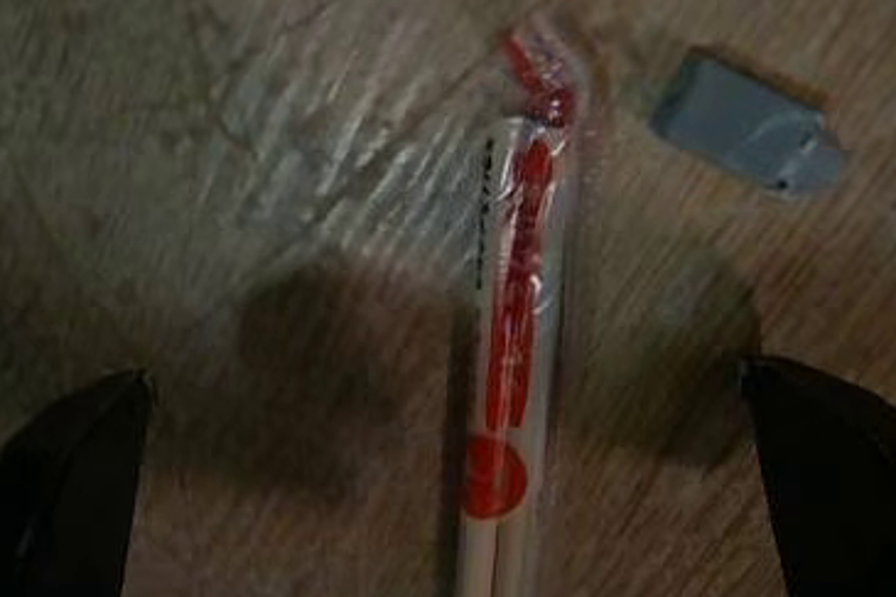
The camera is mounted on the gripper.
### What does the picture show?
Two dark gripper tips frame a long, pale item with red markings in clear plastic, with a small grey object nearby on a brown wood-grain surface.

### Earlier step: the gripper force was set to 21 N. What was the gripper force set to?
21 N

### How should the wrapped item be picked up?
Close the jaws gently across its narrow width, gripping the firm part rather than the loose plastic.

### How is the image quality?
Dim and somewhat blurry.

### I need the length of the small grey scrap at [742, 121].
0.02 metres

